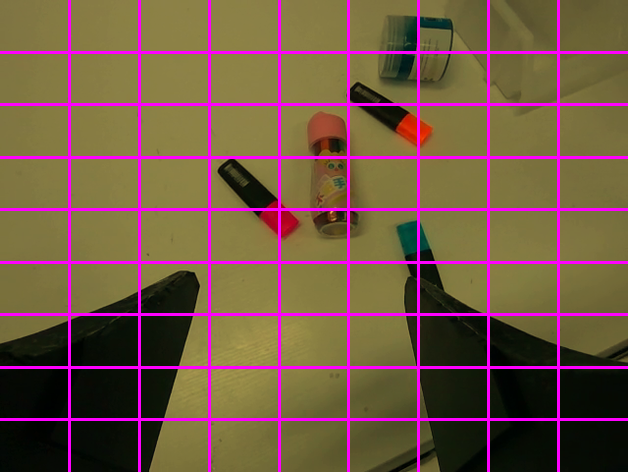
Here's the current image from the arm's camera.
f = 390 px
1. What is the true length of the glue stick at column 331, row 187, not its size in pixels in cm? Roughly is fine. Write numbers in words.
Thirteen centimetres.
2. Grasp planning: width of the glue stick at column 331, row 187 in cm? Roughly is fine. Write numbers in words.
Four centimetres.
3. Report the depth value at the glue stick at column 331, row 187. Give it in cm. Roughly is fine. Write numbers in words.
Thirty-seven centimetres.
